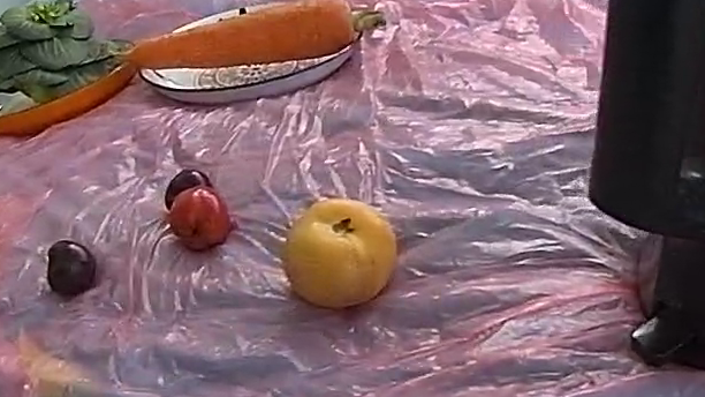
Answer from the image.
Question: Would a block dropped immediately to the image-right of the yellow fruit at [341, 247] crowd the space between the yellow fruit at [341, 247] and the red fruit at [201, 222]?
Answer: no

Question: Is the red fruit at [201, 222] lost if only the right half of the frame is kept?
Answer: yes

